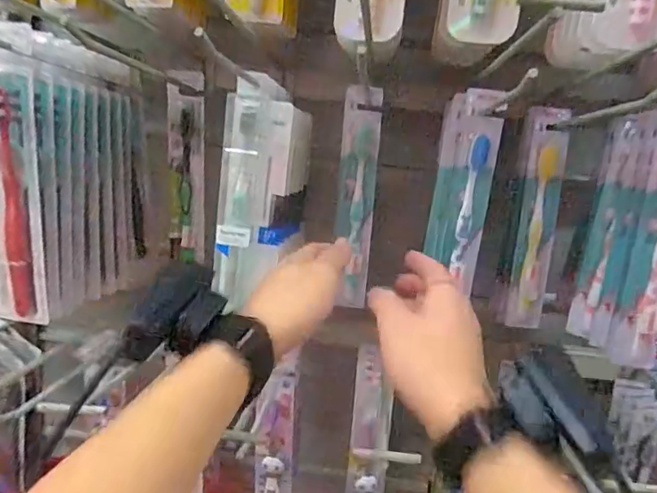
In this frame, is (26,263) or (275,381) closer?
(26,263)

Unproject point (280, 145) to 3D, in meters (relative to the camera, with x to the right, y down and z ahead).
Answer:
(-0.042, -0.089, 0.476)

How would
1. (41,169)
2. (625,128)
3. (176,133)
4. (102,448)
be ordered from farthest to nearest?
(176,133) → (625,128) → (41,169) → (102,448)

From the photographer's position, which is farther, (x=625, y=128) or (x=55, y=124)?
(x=625, y=128)

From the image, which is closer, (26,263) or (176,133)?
(26,263)

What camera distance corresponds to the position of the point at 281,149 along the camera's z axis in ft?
1.564

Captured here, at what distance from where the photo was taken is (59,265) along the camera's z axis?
0.476 m

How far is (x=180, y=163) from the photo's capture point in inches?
22.59

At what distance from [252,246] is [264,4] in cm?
20.7

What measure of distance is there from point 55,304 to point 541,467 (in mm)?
409

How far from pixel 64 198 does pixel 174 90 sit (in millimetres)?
158

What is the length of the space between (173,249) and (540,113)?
40.2cm

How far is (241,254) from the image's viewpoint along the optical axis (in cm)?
48.7

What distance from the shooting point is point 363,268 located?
0.556 metres

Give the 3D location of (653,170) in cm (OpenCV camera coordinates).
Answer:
(27.7, -6.5, 44.8)

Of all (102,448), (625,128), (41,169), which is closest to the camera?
(102,448)

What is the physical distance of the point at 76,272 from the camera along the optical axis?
0.498 metres

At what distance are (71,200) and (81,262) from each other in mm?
59

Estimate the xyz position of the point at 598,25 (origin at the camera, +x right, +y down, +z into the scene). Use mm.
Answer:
(199, -162, 387)

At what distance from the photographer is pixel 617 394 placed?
0.588 m

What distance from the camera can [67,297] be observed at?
49.1cm

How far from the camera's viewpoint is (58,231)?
47.0 centimetres

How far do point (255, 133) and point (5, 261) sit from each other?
0.229 metres
